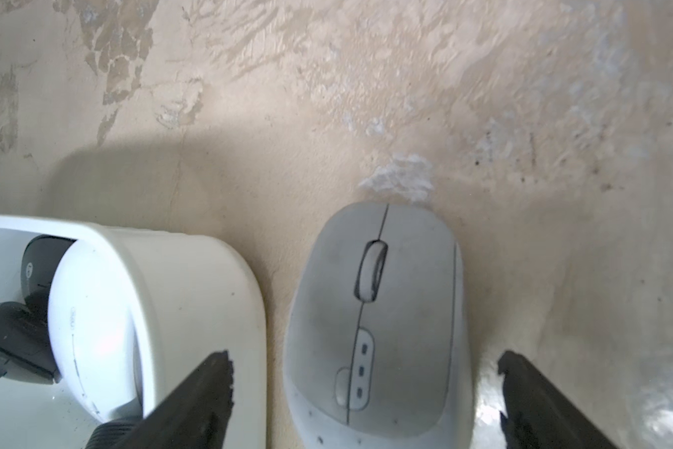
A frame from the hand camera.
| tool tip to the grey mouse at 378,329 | 14 mm |
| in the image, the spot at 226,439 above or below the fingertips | Below |
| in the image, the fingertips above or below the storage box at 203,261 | Below |
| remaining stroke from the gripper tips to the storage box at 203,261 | 53 mm |
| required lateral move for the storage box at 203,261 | Left |
